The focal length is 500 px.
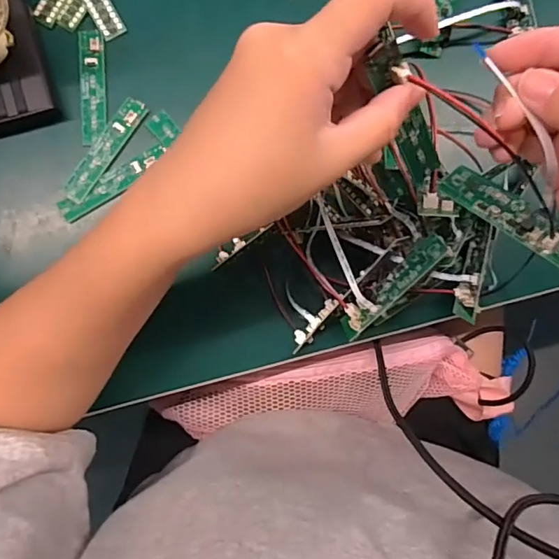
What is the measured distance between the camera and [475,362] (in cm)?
48.8

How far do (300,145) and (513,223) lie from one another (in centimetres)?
14.4

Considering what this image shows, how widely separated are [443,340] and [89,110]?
0.353 m

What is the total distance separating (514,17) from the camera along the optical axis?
376mm

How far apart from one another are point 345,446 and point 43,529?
0.202m

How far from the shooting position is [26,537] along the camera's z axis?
222 mm

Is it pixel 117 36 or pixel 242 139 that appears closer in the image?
pixel 242 139

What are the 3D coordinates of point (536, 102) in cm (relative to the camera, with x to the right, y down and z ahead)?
(10.2, -7.0, 19.2)

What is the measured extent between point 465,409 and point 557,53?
359mm

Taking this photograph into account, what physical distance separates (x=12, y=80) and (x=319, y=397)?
0.326 metres

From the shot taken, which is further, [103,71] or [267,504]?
[103,71]

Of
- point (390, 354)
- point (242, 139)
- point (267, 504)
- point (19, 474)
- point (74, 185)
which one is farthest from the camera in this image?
point (390, 354)

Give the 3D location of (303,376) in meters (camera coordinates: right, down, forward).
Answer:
(0.020, 0.078, 0.414)

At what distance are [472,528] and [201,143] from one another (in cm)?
25.3

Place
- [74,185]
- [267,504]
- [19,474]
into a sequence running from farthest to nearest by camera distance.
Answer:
1. [74,185]
2. [267,504]
3. [19,474]

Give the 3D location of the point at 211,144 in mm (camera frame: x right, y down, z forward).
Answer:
(-26, -53, 191)

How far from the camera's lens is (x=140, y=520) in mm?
270

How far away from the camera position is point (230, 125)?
18.4 centimetres

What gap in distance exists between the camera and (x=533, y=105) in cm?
19.3

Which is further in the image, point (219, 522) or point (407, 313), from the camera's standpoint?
point (407, 313)

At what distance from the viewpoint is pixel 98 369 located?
0.276 metres

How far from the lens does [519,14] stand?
37.2cm

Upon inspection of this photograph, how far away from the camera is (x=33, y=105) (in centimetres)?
32.8
